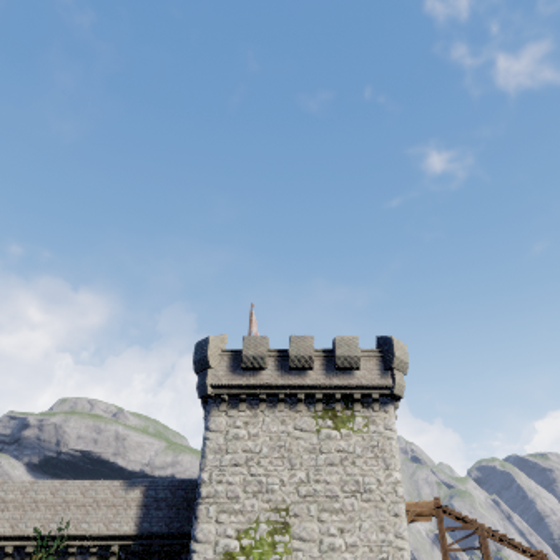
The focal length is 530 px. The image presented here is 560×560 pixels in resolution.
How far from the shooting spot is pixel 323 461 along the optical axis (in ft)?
88.6

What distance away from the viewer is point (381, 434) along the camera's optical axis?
27670 millimetres

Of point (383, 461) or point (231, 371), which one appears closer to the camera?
point (383, 461)

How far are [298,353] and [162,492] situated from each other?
9.87 metres

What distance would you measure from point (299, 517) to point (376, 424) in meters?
5.86

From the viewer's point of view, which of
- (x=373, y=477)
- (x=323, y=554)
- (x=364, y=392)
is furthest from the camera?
(x=364, y=392)

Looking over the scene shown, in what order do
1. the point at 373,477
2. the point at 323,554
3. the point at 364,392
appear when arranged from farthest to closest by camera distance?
the point at 364,392
the point at 373,477
the point at 323,554

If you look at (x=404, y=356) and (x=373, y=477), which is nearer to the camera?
(x=373, y=477)

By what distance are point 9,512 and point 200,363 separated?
454 inches

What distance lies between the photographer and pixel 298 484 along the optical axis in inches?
1040

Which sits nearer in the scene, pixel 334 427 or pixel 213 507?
pixel 213 507

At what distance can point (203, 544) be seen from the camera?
25.1 metres

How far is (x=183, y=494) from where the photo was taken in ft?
94.3

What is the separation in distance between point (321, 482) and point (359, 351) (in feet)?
22.7

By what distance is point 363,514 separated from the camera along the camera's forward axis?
25536 mm

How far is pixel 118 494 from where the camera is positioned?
94.7 feet

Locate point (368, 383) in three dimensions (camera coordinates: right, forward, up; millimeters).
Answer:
(4909, 28798, -5717)

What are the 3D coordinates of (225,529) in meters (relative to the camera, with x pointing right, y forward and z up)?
(-2.31, 25.41, -11.46)

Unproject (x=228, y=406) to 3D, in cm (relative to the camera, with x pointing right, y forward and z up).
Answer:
(-250, 2878, -677)

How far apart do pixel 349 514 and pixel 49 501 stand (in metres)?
15.2

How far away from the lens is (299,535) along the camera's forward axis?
25.1 meters

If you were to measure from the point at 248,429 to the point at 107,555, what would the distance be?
888cm

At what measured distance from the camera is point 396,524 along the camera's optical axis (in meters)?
25.2
